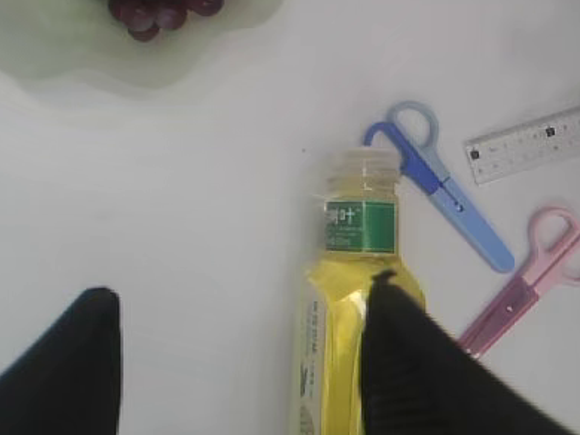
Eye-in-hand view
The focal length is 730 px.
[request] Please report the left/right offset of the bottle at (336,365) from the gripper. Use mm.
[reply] 52 mm to the right, more or less.
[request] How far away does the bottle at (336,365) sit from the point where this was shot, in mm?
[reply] 381 mm from the camera.
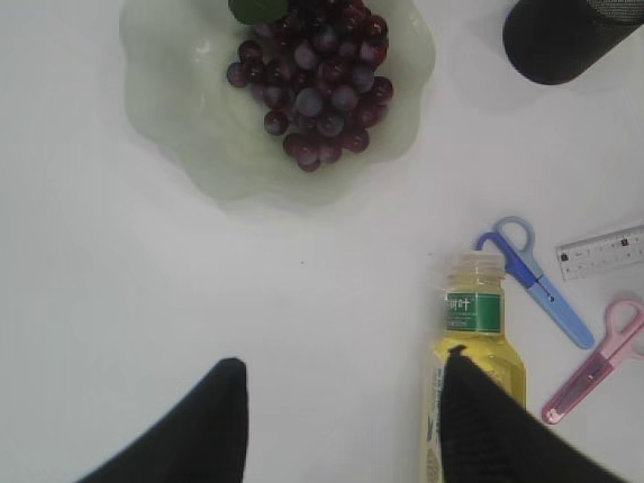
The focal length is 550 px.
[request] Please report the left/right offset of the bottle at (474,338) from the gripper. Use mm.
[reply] 94 mm to the right, more or less.
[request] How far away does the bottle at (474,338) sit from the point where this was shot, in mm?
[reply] 391 mm from the camera.
